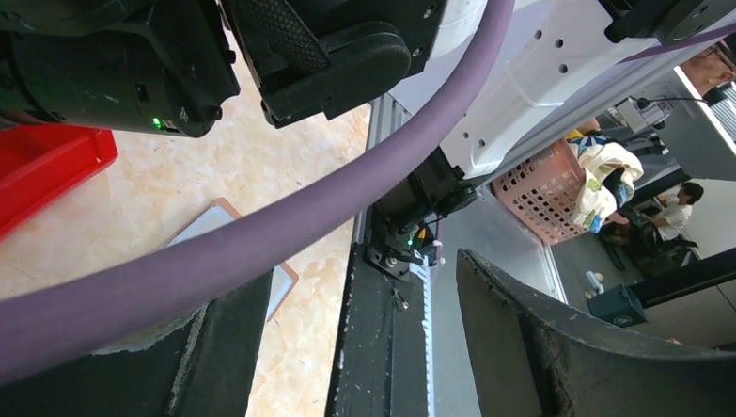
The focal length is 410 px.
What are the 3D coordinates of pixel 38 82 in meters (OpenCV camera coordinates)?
(-0.106, -0.040, 0.127)

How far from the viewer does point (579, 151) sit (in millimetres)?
835

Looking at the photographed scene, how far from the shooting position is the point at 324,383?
35.0cm

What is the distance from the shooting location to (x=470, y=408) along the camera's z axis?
0.466 m

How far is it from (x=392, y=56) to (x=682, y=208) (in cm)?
572.9

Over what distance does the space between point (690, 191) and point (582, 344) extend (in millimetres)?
5769

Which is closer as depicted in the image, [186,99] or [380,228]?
[186,99]

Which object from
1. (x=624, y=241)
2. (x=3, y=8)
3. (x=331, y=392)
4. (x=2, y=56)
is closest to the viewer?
(x=3, y=8)

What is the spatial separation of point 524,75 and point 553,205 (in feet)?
1.941

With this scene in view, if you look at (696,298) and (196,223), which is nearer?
(196,223)

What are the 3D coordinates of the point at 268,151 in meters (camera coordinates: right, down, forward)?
(-0.111, -0.064, 0.450)

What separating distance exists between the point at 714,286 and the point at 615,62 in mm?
4500

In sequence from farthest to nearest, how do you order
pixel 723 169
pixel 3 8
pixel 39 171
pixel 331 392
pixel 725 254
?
pixel 725 254
pixel 723 169
pixel 331 392
pixel 39 171
pixel 3 8

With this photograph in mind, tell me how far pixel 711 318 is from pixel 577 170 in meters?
4.186

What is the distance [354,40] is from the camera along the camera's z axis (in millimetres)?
134

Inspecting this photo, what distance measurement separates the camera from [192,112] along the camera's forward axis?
14.4cm

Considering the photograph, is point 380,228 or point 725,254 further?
point 725,254

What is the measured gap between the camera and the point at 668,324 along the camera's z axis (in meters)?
3.930

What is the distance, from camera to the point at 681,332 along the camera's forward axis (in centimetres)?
390.4

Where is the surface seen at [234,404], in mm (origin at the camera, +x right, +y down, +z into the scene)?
(-36, 52, 107)

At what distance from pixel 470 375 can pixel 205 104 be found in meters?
0.464

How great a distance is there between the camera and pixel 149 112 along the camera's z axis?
0.131 meters

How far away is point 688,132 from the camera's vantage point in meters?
0.906
